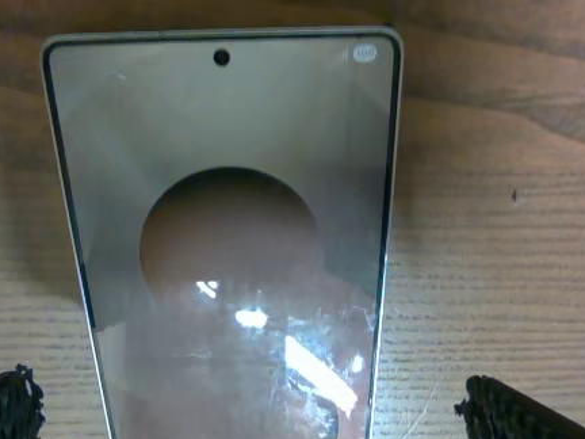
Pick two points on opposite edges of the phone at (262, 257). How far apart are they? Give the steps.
Actual span ~ 7.5 cm
Opposite edges: (77, 257), (385, 257)
Span in the image = 385 - 77 = 308 px
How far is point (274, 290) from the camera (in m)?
0.11
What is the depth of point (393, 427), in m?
0.14
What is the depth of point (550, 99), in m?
0.11
